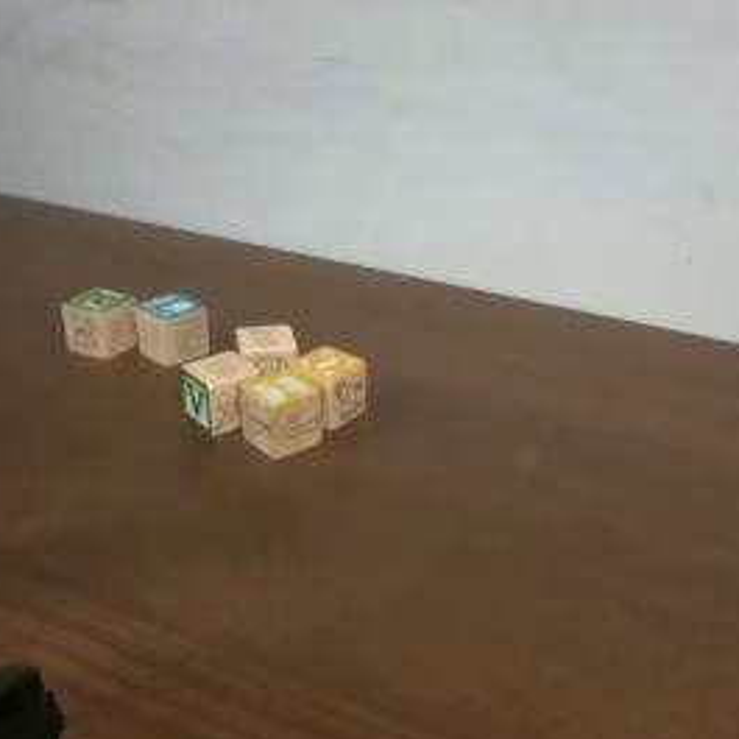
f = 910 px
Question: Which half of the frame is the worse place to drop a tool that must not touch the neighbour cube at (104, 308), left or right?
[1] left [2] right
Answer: [1] left

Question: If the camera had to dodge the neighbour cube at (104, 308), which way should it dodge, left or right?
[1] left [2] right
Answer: [2] right

